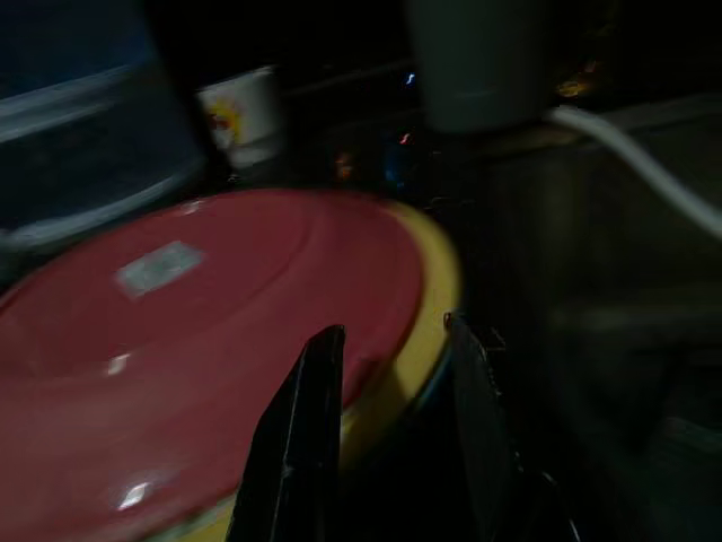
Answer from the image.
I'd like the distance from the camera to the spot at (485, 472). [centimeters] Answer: Depth: 7.7 centimeters.
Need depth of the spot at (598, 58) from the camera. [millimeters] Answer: The camera is 398 millimeters from the spot at (598, 58).
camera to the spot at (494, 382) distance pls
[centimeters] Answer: Estimated at 8.0 centimeters.
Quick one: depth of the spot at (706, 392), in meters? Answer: Maybe 0.372 meters.
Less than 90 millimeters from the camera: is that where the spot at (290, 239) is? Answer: no
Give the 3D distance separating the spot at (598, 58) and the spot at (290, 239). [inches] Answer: Best guess: 14.0 inches.
